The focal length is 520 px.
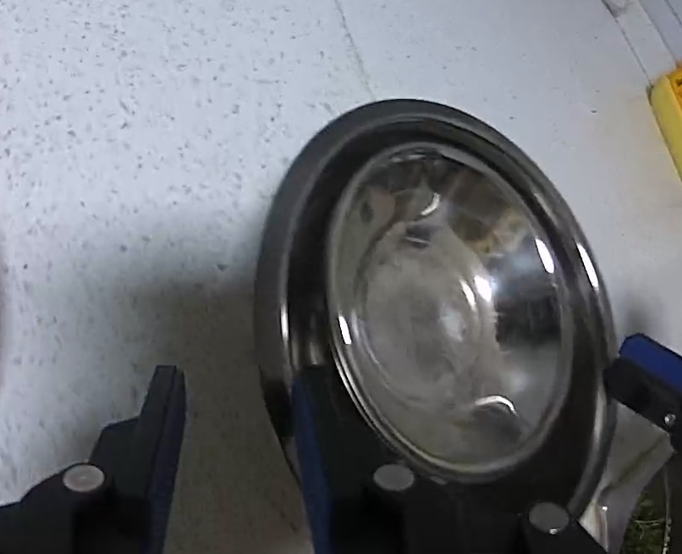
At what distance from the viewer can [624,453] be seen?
11.67 inches

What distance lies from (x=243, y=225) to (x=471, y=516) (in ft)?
0.469

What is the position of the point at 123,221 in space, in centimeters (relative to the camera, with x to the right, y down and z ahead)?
(-7.5, -1.9, 17.0)

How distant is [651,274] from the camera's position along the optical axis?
0.386 m

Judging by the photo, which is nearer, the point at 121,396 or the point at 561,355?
the point at 121,396

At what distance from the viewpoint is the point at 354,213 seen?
172 mm

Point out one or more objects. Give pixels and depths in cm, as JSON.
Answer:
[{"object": "larger bowl", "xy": [288, 266], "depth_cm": 14.1}, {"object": "smaller bowl", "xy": [451, 315], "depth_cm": 22.4}]

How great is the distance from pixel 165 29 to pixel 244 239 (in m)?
0.104

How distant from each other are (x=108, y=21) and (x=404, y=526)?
8.54 inches

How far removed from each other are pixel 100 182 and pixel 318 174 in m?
0.079

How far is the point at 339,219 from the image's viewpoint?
0.159 m

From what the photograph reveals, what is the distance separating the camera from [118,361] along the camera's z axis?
0.156 metres

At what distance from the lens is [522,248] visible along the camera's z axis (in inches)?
8.77

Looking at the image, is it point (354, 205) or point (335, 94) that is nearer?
point (354, 205)

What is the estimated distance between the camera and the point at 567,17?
1.561ft

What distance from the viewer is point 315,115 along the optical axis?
23.1cm

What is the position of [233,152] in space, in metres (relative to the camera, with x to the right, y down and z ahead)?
(-0.043, -0.050, 0.202)
